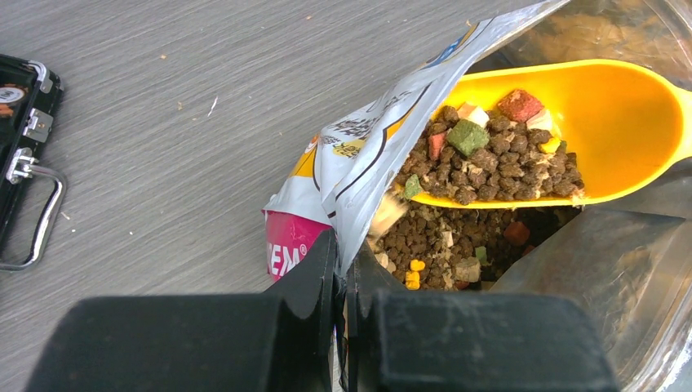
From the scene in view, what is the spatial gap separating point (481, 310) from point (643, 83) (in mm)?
155

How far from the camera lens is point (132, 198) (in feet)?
1.209

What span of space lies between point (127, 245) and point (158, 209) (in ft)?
0.154

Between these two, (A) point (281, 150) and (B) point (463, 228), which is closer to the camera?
(B) point (463, 228)

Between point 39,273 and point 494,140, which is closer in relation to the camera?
point 494,140

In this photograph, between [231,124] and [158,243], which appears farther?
[231,124]

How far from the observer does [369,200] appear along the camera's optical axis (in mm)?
108

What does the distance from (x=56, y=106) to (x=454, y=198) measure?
42.0cm

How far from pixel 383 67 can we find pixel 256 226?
240 millimetres

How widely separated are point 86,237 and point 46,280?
54 millimetres

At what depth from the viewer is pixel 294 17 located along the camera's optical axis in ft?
1.386

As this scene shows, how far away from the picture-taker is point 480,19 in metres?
0.453

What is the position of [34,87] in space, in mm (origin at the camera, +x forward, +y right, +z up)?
(339, -302, 106)

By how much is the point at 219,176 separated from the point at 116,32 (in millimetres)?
205

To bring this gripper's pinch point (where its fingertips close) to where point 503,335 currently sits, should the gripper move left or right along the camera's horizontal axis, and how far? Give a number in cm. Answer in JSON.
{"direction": "right", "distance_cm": 1.7}

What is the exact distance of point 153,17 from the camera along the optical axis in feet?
1.317

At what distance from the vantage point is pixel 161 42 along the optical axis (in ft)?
1.307

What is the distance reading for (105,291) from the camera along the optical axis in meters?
0.352

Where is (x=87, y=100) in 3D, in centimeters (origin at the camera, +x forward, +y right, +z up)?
(37.8, -28.0, 10.4)

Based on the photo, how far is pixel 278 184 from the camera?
0.389 metres

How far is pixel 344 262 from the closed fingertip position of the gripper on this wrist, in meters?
0.042

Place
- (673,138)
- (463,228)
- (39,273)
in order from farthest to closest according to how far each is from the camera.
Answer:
(39,273) > (463,228) > (673,138)

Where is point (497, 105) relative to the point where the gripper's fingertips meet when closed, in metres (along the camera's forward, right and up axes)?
(0.010, 0.072, 0.060)

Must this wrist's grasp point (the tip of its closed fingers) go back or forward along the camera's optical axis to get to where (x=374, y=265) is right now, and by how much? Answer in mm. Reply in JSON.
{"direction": "back", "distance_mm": 48}

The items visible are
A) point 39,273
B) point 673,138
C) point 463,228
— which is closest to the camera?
point 673,138

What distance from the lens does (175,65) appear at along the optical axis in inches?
15.58

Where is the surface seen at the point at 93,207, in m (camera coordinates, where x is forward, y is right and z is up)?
(0.363, -0.262, -0.011)
